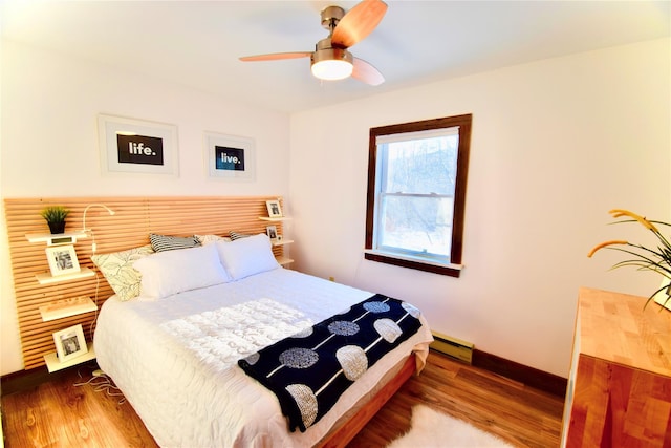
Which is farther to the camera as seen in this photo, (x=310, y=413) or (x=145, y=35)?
(x=145, y=35)

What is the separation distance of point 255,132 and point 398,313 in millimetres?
2554

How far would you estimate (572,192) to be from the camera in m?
2.03

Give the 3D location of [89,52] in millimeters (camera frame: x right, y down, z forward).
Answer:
(-1763, -1226, 2092)

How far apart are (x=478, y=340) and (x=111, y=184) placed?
3.34 m

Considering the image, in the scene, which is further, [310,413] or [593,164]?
[593,164]

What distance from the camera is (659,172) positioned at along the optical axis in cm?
176

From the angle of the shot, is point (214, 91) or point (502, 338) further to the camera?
point (214, 91)

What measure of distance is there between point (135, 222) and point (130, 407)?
1.41m

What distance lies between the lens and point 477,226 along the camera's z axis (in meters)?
2.43

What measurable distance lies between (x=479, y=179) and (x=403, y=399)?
5.84 ft

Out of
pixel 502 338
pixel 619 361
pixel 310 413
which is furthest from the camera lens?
pixel 502 338

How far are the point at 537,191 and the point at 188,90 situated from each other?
3142mm

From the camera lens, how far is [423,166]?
275 cm

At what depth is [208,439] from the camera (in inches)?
49.9

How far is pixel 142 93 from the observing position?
2.50 m

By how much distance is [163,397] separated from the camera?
153 cm

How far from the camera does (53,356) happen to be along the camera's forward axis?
2.15 m

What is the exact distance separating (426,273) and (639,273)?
1.40 metres

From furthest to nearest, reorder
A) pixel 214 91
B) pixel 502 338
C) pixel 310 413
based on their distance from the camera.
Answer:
pixel 214 91, pixel 502 338, pixel 310 413

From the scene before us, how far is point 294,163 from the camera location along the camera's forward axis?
3.77 metres

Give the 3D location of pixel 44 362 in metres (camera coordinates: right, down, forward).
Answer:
(-2.16, 1.03, 2.16)

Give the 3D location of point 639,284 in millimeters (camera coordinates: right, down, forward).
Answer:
(1930, 387, 1854)
